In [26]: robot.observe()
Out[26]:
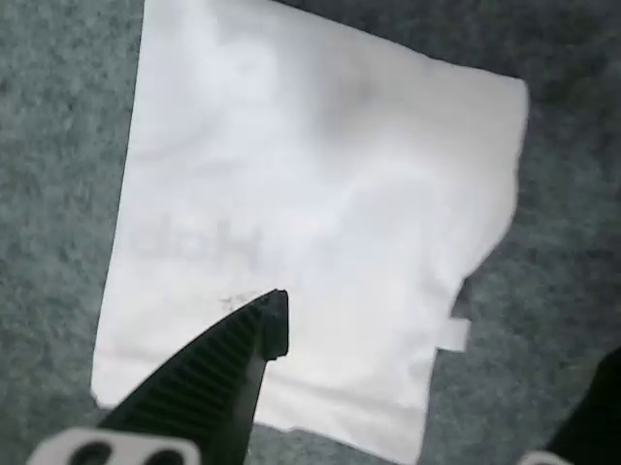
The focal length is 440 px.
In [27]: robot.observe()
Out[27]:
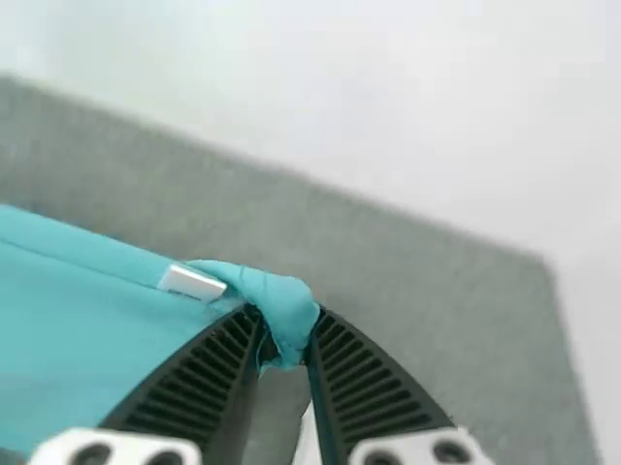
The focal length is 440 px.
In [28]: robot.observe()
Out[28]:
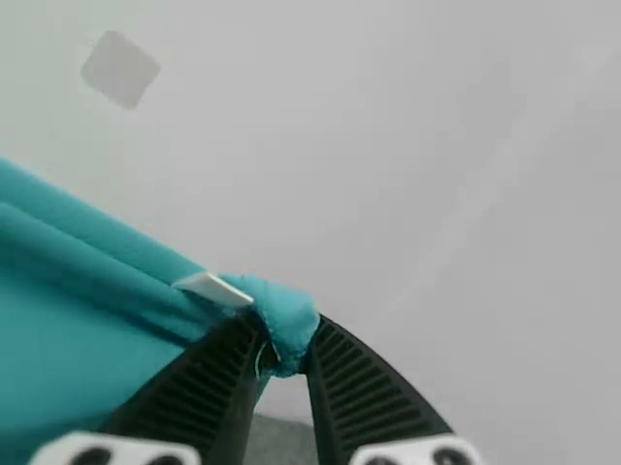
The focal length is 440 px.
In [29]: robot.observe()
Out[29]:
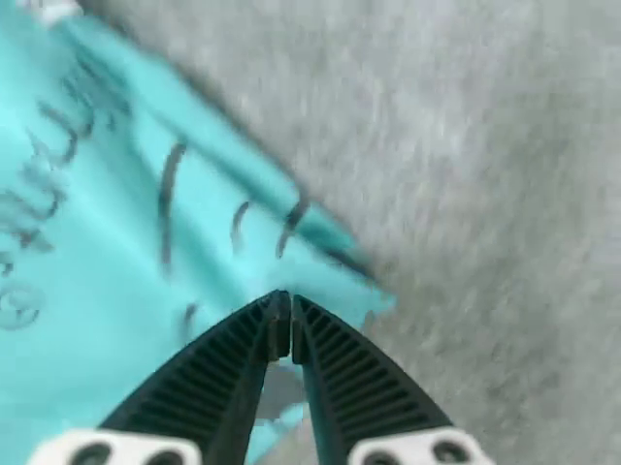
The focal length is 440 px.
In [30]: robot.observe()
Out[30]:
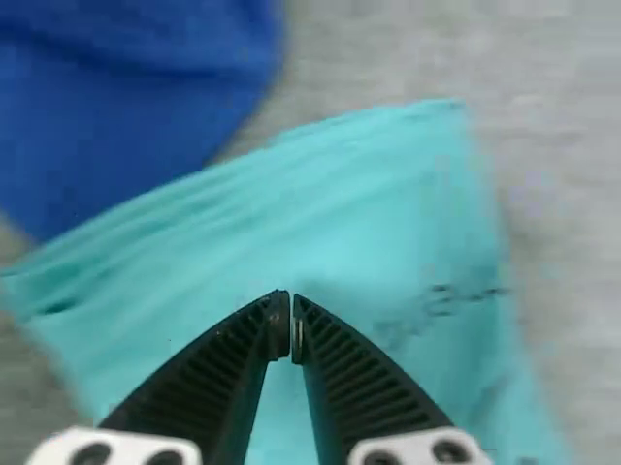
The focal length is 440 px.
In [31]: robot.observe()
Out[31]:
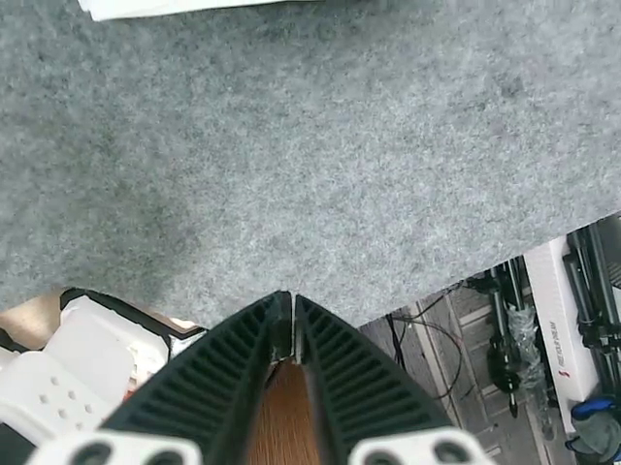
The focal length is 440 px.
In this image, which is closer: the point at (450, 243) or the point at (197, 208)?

The point at (197, 208).

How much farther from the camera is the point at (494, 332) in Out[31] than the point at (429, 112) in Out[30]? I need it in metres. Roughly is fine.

1.04 m.

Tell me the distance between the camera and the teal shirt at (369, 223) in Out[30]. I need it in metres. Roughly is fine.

About 0.16 m.

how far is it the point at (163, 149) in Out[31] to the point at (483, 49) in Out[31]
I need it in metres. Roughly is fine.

About 0.18 m.

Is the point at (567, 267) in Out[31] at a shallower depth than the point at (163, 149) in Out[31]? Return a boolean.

False

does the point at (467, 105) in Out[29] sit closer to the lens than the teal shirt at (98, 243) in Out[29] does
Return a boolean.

False

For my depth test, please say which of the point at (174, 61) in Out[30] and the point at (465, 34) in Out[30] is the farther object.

The point at (465, 34) in Out[30].

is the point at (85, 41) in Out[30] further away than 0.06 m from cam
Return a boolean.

True

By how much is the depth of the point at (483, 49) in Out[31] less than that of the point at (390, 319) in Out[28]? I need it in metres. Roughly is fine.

0.49 m.

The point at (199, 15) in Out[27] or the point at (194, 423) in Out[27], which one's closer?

The point at (194, 423) in Out[27].

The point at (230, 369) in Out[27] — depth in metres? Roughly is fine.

About 0.10 m.

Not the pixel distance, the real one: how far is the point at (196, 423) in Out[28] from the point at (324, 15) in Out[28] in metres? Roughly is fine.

About 0.49 m.

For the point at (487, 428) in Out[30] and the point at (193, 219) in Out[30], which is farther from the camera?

The point at (487, 428) in Out[30].

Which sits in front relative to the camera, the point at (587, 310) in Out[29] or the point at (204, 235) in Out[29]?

The point at (204, 235) in Out[29].

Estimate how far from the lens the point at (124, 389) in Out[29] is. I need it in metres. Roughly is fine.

About 0.14 m.

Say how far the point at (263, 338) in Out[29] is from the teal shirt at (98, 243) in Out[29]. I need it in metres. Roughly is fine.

About 0.06 m.

